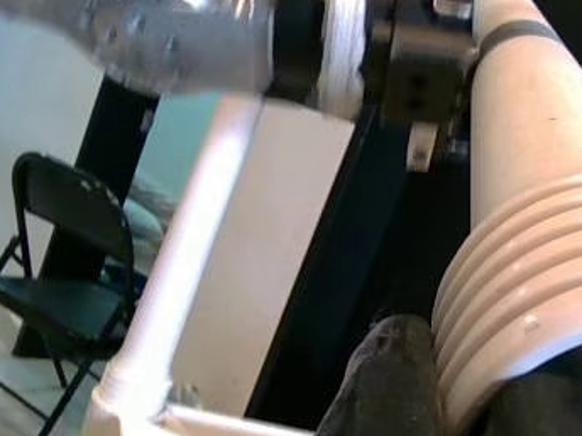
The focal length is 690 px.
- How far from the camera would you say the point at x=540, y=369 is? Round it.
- Roughly 0.06m.
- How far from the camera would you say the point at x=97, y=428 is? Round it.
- Roughly 0.49m.
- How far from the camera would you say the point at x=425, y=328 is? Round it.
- Roughly 0.08m.
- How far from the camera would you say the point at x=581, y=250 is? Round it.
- Roughly 0.07m.
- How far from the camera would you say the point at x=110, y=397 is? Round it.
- Roughly 0.49m.
